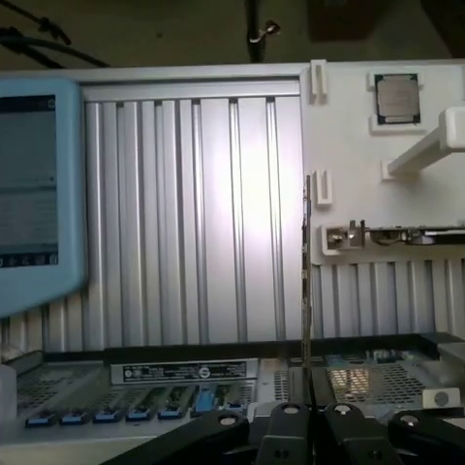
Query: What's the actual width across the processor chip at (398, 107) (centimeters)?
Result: 4.3
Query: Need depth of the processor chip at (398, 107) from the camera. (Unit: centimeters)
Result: 38.9
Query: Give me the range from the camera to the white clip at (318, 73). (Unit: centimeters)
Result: 39.3
